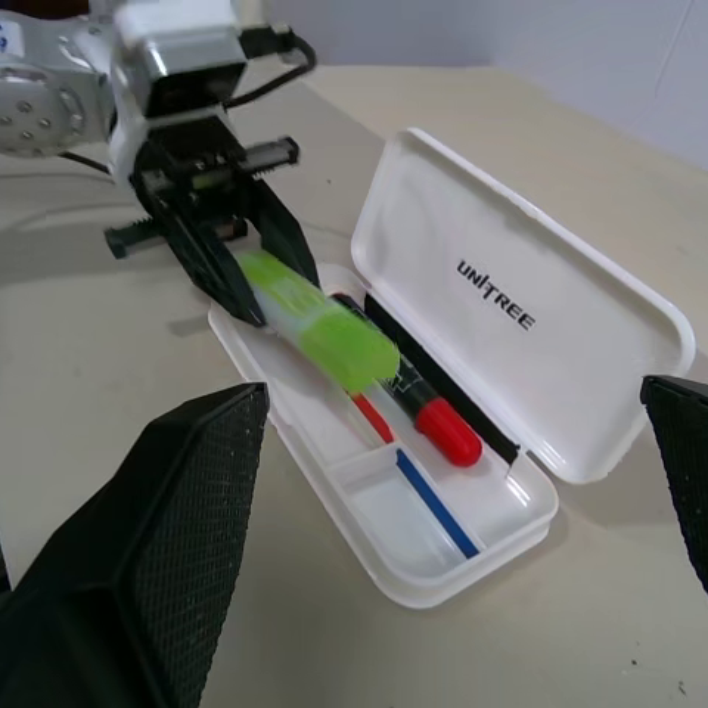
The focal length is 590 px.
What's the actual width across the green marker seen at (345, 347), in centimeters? around 2.8 cm
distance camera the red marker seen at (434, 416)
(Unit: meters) around 0.297 m
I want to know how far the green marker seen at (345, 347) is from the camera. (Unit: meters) around 0.263 m
